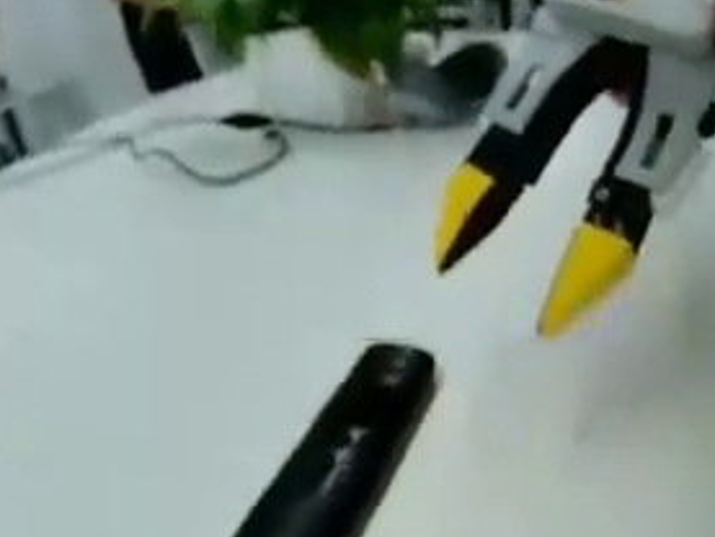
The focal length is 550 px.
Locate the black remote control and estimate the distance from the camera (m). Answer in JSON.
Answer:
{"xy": [323, 491], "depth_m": 0.205}

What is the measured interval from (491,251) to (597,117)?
1.242 feet

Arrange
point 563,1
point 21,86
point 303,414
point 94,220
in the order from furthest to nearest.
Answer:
point 21,86
point 94,220
point 303,414
point 563,1

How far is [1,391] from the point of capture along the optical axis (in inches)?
11.84

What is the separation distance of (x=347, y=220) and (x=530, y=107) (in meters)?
0.24

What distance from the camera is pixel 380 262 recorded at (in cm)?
37.8

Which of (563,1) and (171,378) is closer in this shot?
(563,1)

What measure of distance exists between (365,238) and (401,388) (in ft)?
0.58

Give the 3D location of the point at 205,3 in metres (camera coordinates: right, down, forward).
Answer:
(-0.169, -0.295, 0.539)

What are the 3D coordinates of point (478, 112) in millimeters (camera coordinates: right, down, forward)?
(150, -196, 652)

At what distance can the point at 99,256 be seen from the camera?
45.2 cm

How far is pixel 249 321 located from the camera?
336 millimetres

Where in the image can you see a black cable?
(246, 122)

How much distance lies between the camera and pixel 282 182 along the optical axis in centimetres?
53.5

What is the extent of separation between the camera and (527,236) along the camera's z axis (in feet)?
1.26

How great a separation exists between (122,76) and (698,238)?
8.927 feet

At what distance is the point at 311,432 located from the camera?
235mm

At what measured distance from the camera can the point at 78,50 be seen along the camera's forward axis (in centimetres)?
243.3

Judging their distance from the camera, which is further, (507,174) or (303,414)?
(303,414)
